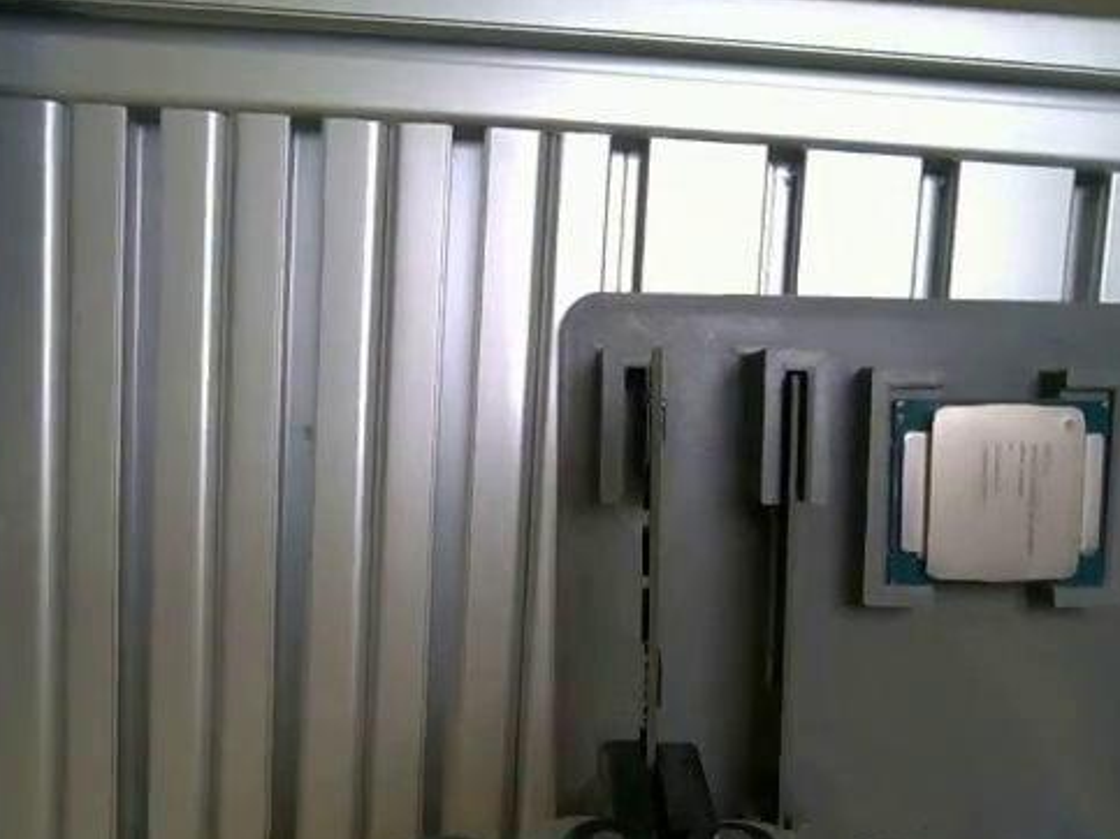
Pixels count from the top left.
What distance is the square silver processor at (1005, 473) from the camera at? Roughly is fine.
Around 21cm.
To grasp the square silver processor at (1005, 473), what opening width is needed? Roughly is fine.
Approximately 4cm.
